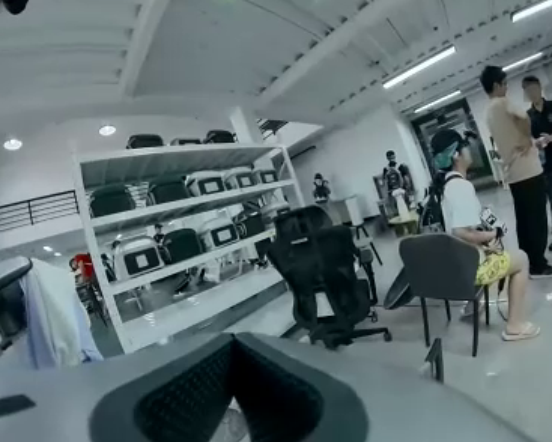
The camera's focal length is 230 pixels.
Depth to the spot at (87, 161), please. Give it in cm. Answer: Roughly 111.6cm
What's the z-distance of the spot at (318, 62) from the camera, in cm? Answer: Roughly 248.4cm
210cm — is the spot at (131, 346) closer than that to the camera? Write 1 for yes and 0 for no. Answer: 1
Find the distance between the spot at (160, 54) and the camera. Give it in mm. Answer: Roughly 1690mm
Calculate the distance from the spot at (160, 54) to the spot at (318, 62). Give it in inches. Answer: Roughly 71.8in
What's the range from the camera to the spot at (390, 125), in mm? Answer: Roughly 4886mm
